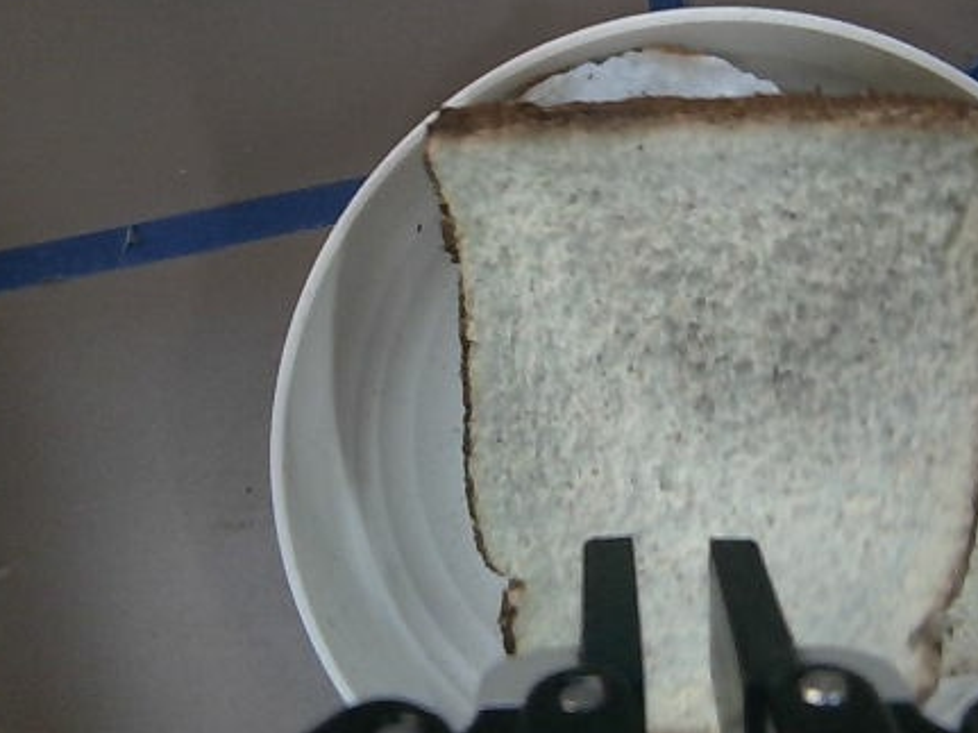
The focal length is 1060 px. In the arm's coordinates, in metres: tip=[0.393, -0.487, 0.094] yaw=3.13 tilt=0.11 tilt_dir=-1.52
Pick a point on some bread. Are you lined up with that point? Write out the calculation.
Bread: at (731, 302)
Where the gripper would land: (654, 511)
Offset right in the image ≈ 0.016 m
Offset up in the image ≈ 0.042 m
Image right, in the arm's axes = (cos(yaw), sin(yaw)) = (cos(3.13), sin(3.13)) = (-1.000, 0.012)
Image up, in the arm's axes = (-sin(yaw), cos(yaw)) = (-0.012, -1.000)
Move = offset right · image right + offset up · image up = 0.016 · (-1.000, 0.012) + 0.042 · (-0.012, -1.000) = (-0.017, -0.042) m
Target = tip + move = (0.393, -0.487) + (-0.017, -0.042) = (0.376, -0.529) m
Length of the move = √((-0.017)² + (-0.042)²) = 0.045 m
Lined up (within 0.02 m)? 0.045 ≥ 0.02, so no
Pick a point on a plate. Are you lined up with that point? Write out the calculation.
Plate: at (393, 586)
Where the gripper would land: (654, 511)
Offset right in the image ≈ -0.060 m
Offset up in the image ≈ -0.026 m
Image right, in the arm's axes = (cos(yaw), sin(yaw)) = (cos(3.13), sin(3.13)) = (-1.000, 0.012)
Image up, in the arm's axes = (-sin(yaw), cos(yaw)) = (-0.012, -1.000)
Move = offset right · image right + offset up · image up = -0.060 · (-1.000, 0.012) + (-0.026) · (-0.012, -1.000) = (0.060, 0.025) m
Target = tip + move = (0.393, -0.487) + (0.060, 0.025) = (0.453, -0.462) m
Length of the move = √(0.060² + 0.025²) = 0.065 m
Lined up (within 0.02 m)? 0.065 ≥ 0.02, so no
